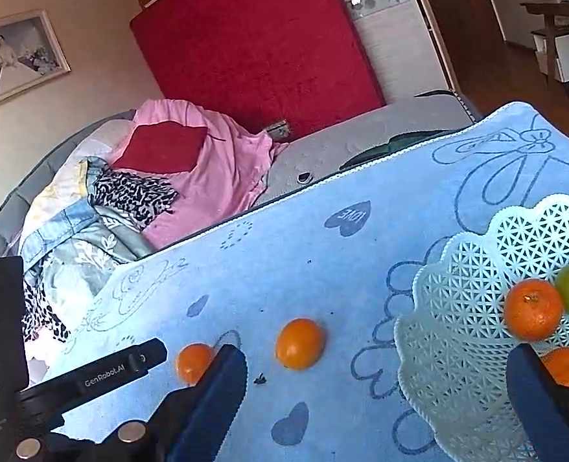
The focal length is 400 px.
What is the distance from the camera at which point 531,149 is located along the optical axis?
1.278ft

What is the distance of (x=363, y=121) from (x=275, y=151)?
0.559 m

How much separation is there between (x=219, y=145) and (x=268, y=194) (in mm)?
458

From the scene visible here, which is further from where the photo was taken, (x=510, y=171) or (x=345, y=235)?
(x=345, y=235)

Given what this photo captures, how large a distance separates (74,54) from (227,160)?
1755 mm

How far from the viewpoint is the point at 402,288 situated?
32.5cm

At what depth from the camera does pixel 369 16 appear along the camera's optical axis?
292.9cm

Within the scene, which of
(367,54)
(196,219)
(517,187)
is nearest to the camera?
(517,187)

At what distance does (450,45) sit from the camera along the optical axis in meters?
4.252

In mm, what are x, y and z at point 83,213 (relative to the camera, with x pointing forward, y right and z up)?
(1302, -729, 65)

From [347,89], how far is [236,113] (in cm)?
94.9

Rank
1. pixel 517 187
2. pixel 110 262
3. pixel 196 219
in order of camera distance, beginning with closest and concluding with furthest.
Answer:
pixel 517 187, pixel 110 262, pixel 196 219

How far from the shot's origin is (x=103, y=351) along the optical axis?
51.2 cm

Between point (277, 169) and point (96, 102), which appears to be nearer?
point (277, 169)

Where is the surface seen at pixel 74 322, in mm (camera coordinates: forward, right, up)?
(1079, -658, -263)

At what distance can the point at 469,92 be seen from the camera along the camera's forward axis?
3.073 meters

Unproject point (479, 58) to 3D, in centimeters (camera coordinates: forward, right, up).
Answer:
(403.7, 222.9, 212.1)

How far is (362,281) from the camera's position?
36.2 centimetres

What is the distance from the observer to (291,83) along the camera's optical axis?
3031 mm

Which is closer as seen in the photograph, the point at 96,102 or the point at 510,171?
the point at 510,171

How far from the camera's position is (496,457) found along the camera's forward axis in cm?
13.5

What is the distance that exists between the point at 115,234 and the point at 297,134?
2.217 meters

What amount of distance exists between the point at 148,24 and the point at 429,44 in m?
2.516
